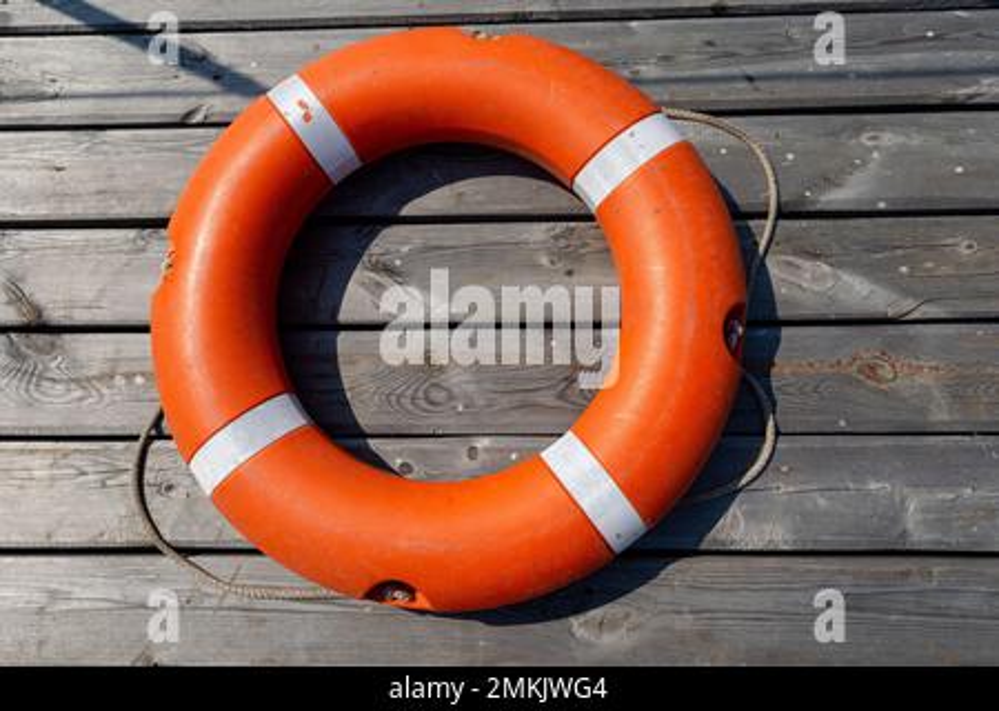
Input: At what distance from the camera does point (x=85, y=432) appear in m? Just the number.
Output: 1.48
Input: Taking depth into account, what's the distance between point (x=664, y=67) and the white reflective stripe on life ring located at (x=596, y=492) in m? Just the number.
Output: 0.59
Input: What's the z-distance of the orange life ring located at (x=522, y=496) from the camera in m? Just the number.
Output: 1.34
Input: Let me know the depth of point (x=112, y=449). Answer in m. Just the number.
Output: 1.48
